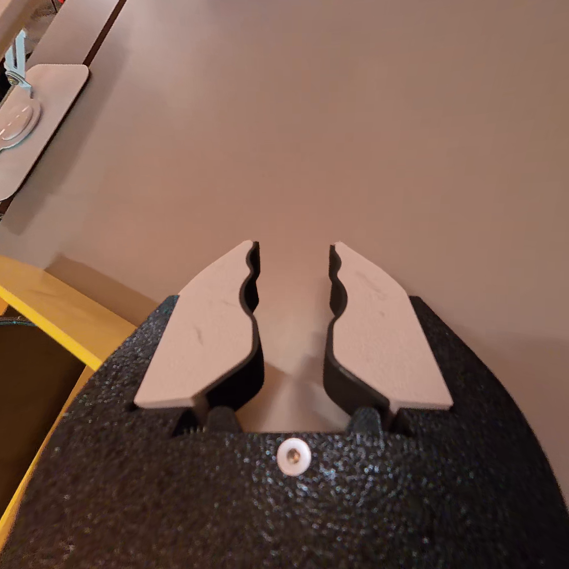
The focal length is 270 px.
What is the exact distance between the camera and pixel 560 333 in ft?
0.497

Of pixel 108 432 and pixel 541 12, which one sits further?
pixel 541 12

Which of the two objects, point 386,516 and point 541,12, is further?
point 541,12

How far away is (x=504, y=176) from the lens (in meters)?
0.179

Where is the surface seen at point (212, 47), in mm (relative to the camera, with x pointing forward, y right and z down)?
(316, -86, -285)

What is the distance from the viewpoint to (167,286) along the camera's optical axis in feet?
0.821

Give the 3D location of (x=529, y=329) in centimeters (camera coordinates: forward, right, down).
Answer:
(15.7, 14.3, 2.6)

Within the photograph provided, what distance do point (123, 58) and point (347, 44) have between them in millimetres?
319

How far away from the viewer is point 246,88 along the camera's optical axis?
28.1cm

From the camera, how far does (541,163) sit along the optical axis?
17.3 centimetres

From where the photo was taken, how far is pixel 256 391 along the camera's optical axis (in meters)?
0.081

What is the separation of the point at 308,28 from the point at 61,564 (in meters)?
0.392

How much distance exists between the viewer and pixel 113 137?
0.332 m

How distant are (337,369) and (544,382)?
0.511 feet

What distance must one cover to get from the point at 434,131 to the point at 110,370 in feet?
0.822

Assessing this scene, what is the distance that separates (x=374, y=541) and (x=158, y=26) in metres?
0.542

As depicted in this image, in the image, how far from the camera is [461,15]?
218mm

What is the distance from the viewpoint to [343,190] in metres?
0.217

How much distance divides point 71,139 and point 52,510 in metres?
0.453

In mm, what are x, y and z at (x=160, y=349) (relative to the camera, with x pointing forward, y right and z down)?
(76, -33, 17)
